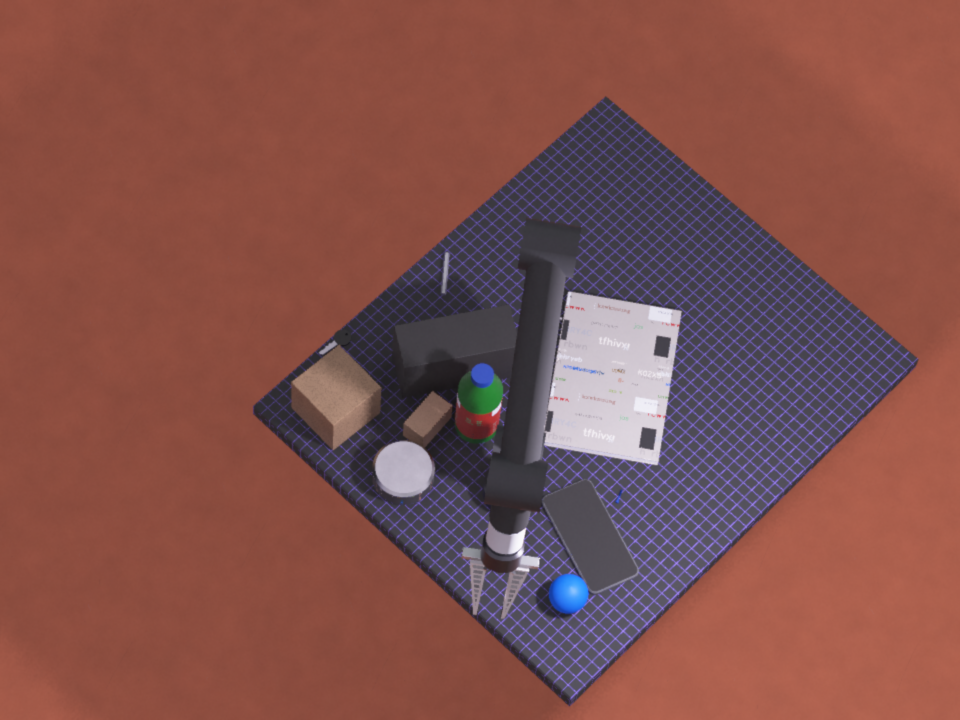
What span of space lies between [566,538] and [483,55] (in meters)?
1.509

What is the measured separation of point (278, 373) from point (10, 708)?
0.730m

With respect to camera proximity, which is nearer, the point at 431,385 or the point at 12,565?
the point at 431,385

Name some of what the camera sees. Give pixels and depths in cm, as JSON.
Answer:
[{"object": "can", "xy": [403, 472], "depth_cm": 392.9}, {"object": "book", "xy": [612, 378], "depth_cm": 403.4}]

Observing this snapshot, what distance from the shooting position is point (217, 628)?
469.6cm

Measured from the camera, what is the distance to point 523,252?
11.079ft

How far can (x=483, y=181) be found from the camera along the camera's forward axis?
5.093 m

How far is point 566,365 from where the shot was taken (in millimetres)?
4040

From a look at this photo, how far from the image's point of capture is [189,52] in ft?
16.992

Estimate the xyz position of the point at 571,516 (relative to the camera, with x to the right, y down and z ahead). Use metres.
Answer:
(0.124, 0.213, 3.942)

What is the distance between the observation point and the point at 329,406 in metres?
3.915

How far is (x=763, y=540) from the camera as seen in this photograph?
4815 mm

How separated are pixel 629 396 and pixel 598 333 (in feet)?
0.346

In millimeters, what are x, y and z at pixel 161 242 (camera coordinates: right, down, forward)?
(-550, -203, 5005)

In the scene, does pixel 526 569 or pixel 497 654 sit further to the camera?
pixel 497 654

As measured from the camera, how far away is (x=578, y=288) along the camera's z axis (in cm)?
410.8

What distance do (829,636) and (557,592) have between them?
1020mm

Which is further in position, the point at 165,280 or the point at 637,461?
the point at 165,280
